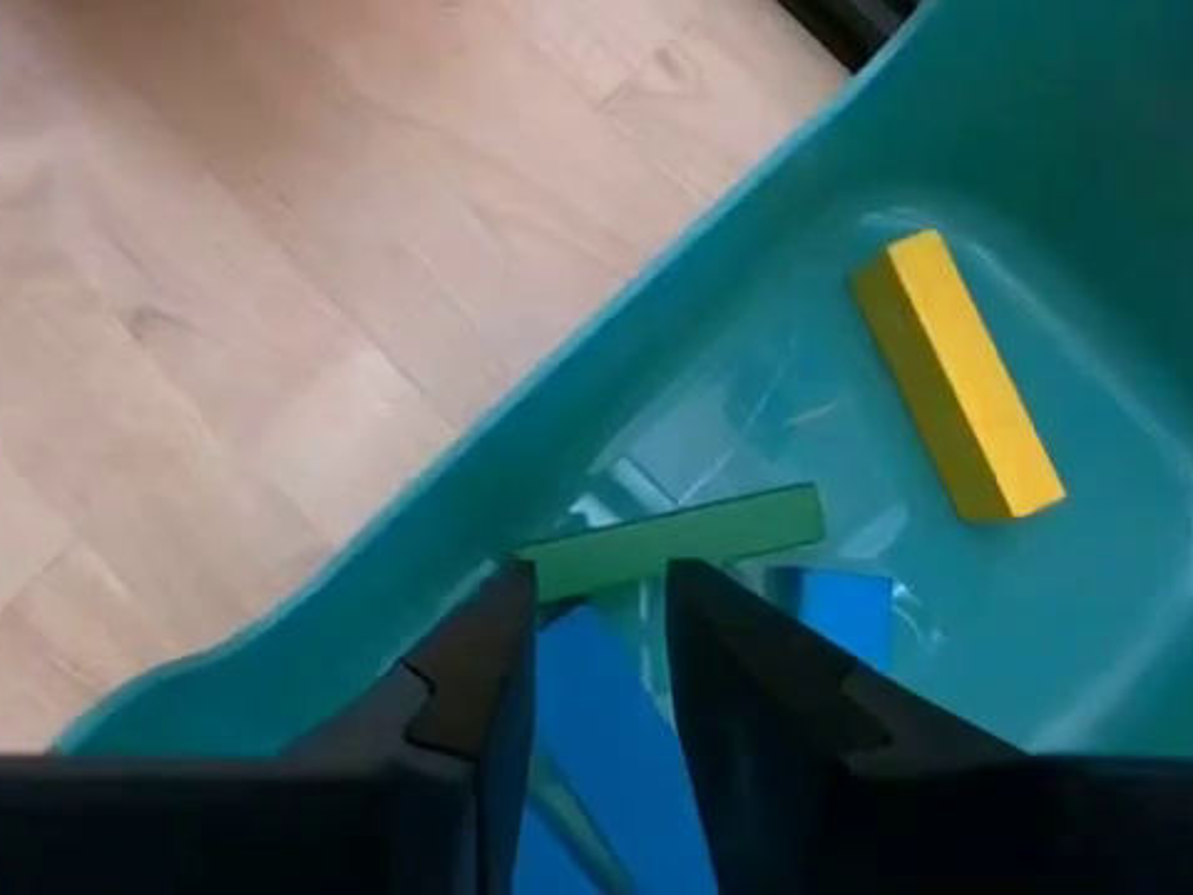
### How long is it, the yellow block at (997,471) (cm)? Round it. Answer in JSON.
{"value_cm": 7}

### Depth reading at the yellow block at (997,471) (cm)? Round it. Answer in JSON.
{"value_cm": 20}

### What's the 3D distance the teal bin at (1079,133) to the green block at (759,523) (cm)? Round it. Answer in JSON.
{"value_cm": 12}

